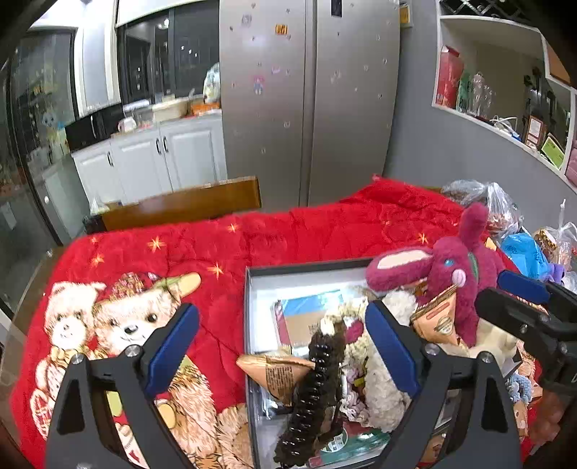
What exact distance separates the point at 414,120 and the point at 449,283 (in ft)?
3.615

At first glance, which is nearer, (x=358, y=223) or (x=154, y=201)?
(x=358, y=223)

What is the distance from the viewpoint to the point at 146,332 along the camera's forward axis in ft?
0.677

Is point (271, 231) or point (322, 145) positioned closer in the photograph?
point (271, 231)

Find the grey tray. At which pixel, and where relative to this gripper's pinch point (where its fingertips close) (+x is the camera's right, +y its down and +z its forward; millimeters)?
[249, 324], offset (-32, 45, 69)

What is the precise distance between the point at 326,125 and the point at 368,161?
0.328 m

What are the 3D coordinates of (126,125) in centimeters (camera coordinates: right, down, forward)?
(-116.6, -86.2, 116.6)

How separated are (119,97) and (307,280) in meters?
2.122

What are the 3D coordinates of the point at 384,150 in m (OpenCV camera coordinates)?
(0.584, -0.519, 1.104)

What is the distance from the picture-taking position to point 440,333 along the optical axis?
14.7 centimetres

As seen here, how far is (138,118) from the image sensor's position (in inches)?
49.70

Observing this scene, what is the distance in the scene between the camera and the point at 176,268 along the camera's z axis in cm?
28.5

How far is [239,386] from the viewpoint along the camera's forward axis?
17.4cm

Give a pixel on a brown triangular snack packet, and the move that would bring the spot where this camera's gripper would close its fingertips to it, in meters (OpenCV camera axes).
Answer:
(274, 371), offset (-0.006, 0.060, 0.011)

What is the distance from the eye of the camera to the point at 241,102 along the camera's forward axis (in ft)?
2.833

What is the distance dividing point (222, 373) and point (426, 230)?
15.52 inches

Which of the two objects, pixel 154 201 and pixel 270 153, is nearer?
pixel 154 201

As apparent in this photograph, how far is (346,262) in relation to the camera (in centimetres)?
24.9

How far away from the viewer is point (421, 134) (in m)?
0.863
